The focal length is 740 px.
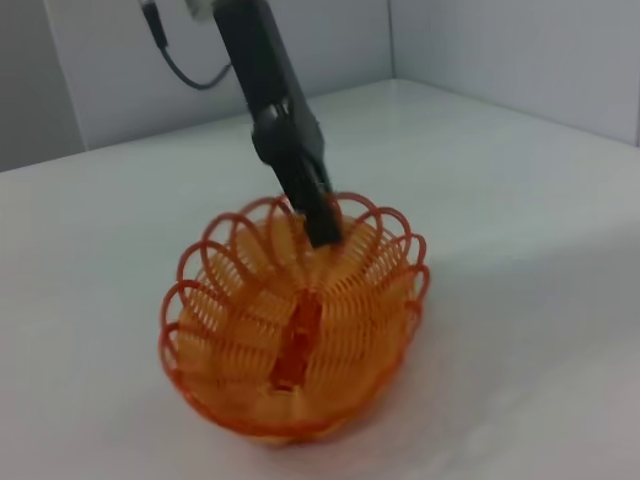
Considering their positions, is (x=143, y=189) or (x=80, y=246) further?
(x=143, y=189)

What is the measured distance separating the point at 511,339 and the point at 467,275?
0.249 ft

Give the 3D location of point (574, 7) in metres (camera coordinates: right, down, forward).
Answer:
(0.218, -0.200, 0.651)

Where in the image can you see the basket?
[296, 329]

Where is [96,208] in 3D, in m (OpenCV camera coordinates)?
(-0.202, -0.029, 0.672)

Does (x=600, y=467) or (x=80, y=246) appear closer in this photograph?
(x=600, y=467)

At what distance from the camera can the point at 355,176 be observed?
657 millimetres

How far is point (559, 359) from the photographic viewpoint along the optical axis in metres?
0.381

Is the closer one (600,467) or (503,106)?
(600,467)

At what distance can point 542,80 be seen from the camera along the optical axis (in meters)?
0.716

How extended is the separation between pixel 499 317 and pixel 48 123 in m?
0.827

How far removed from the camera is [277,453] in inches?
13.54

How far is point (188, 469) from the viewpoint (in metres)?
0.343

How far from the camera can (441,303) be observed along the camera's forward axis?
44.4cm

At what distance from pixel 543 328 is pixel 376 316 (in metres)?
0.091

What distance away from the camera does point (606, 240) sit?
0.490 metres

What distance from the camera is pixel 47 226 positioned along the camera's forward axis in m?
0.645

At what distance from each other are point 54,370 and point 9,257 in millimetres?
194
